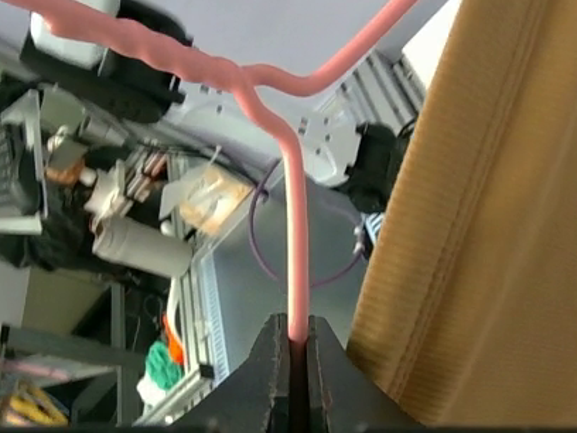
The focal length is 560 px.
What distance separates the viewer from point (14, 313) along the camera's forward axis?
89.05 inches

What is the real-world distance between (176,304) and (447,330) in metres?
1.031

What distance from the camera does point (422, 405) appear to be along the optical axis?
5.18 inches

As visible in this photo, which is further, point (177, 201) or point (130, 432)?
point (177, 201)

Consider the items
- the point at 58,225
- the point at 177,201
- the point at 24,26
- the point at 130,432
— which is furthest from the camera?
the point at 58,225

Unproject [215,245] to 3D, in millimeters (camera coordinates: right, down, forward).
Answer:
(-140, 57, 1077)

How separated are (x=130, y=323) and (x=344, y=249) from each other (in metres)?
2.303

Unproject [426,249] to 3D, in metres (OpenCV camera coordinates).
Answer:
(0.031, 0.008, 0.125)

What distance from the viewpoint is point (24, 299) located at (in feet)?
7.723

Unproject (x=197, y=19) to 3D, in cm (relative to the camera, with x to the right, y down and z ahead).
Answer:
(-12.8, -27.8, 80.0)

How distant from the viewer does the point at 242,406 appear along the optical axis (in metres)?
0.081

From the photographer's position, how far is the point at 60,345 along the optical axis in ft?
7.564

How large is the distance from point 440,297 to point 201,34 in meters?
0.764

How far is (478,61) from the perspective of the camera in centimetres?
12.5

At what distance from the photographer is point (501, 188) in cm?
13.2

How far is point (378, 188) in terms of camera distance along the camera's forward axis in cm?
61.2

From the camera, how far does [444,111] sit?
12.4 centimetres

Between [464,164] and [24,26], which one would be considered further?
[24,26]

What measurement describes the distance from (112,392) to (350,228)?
2154mm

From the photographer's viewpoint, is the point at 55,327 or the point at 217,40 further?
the point at 55,327

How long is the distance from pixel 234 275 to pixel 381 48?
17.88 inches

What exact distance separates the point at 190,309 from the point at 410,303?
97.8 cm

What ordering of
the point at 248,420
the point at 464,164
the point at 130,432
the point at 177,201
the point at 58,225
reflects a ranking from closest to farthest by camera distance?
the point at 130,432
the point at 248,420
the point at 464,164
the point at 177,201
the point at 58,225
